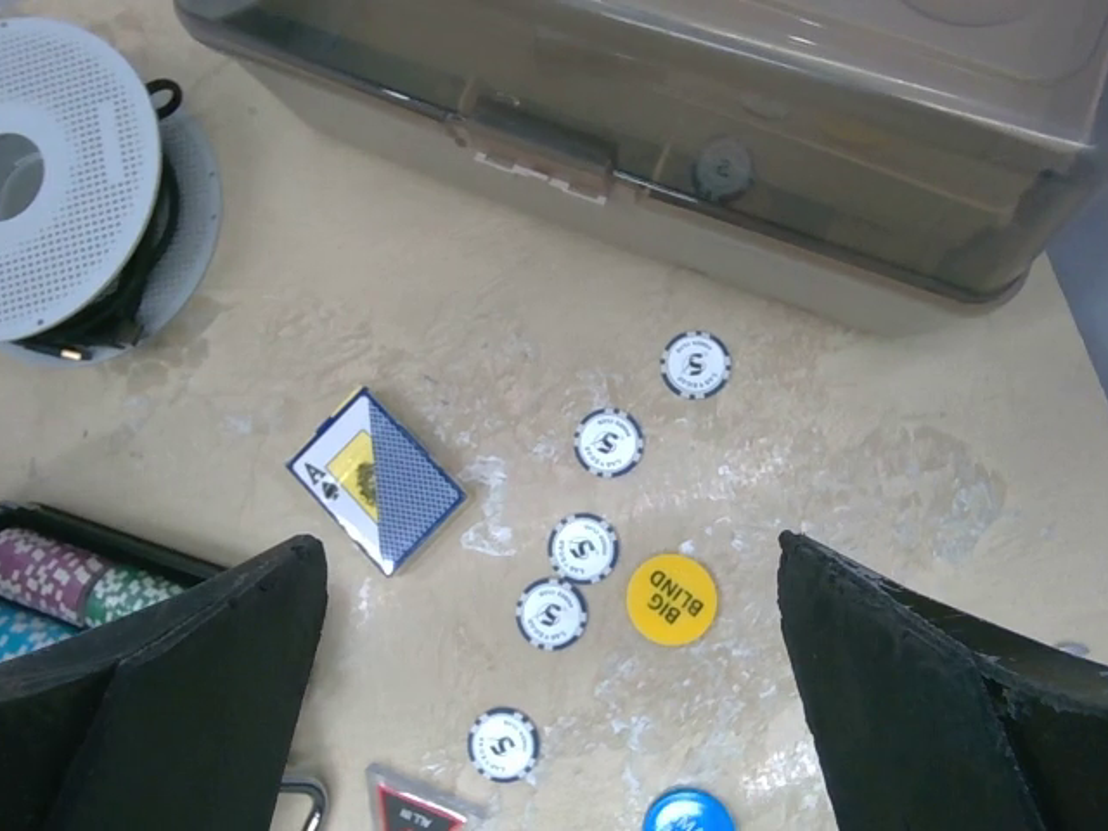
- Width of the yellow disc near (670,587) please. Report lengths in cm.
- around 5.0 cm
